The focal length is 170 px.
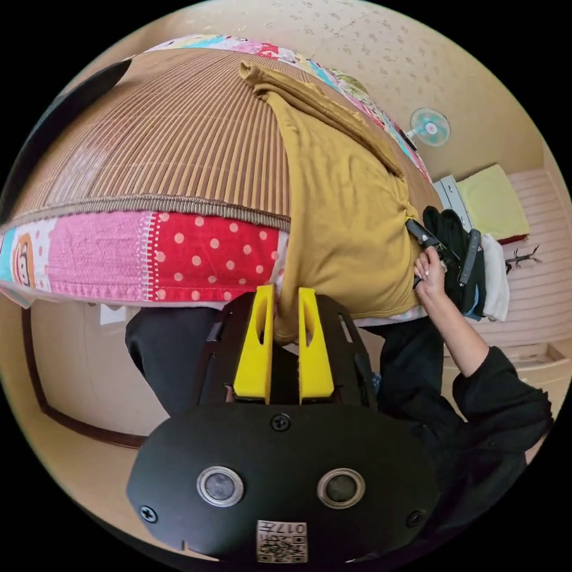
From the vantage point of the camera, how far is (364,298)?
0.271 meters

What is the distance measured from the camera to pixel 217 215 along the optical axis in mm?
143

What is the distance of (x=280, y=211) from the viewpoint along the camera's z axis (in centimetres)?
17.4

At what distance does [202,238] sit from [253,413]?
147 millimetres

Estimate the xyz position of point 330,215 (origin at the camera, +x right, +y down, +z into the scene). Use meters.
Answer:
(0.055, -0.103, 0.211)

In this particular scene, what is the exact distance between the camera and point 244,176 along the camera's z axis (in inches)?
6.13

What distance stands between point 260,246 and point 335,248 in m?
0.104

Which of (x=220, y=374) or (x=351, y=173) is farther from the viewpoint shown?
(x=351, y=173)

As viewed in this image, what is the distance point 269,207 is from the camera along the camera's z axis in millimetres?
169

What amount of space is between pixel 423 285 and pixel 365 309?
19.0 cm

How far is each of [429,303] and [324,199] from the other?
347mm

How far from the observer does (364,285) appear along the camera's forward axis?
0.258 m

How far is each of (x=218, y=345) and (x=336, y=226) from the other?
8.07 inches

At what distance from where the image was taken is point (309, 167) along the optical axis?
198 mm

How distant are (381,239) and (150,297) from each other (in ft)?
1.164

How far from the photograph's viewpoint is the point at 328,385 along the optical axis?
0.208 ft

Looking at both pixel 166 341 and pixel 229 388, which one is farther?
pixel 166 341

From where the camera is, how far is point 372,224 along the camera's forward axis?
26.8 cm

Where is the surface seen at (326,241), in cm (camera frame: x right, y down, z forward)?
(4.7, -6.5, 20.7)

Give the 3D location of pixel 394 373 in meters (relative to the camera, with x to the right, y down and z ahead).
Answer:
(0.368, 0.286, 0.480)

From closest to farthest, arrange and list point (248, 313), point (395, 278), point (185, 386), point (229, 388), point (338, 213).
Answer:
1. point (229, 388)
2. point (248, 313)
3. point (185, 386)
4. point (338, 213)
5. point (395, 278)

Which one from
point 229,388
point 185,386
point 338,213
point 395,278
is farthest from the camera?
point 395,278
